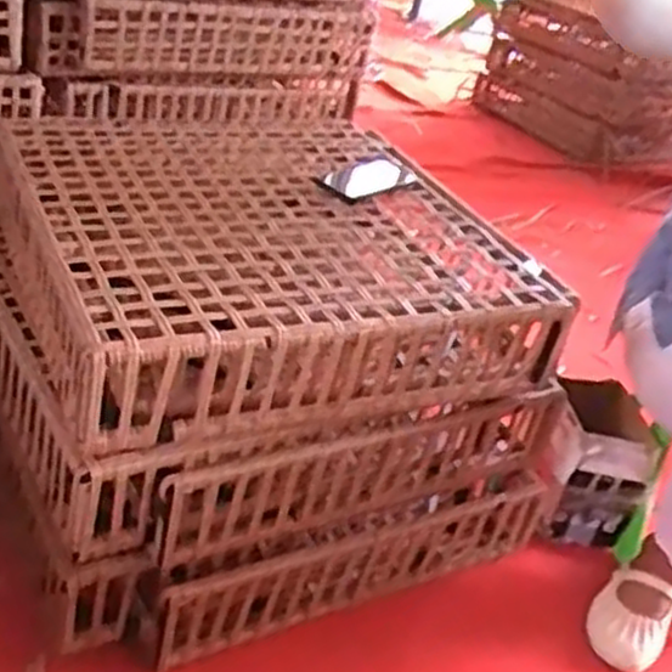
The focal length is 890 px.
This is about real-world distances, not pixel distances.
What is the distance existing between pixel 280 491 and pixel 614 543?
24.67 inches

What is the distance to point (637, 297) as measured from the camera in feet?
4.370

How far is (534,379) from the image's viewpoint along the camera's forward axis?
1.231 m

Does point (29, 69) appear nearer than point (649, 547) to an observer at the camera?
No

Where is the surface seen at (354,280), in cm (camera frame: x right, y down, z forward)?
(2.1, -6.6, 105.0)

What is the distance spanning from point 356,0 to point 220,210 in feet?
2.680

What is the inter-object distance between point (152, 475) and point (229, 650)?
30.3 centimetres

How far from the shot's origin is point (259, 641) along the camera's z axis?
1.166 m

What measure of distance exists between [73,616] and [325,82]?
1239mm

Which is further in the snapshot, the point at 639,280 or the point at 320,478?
the point at 639,280

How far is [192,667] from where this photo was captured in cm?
111.8

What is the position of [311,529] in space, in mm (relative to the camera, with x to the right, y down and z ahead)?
(-33, 248, 1167)

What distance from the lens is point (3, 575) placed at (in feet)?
3.843

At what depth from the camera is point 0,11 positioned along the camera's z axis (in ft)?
4.830

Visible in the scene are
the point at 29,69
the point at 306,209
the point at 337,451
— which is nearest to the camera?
the point at 337,451

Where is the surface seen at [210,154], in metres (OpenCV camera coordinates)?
(-0.190, -0.276, 1.335)

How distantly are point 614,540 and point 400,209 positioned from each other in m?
0.630

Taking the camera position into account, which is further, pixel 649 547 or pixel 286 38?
pixel 286 38

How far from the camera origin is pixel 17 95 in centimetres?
156.2

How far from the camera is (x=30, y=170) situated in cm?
121.3

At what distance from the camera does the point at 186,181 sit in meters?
1.235

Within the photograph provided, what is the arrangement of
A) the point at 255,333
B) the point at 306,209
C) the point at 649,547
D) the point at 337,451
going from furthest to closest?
the point at 649,547, the point at 306,209, the point at 337,451, the point at 255,333

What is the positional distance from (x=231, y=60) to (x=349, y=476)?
0.959 meters
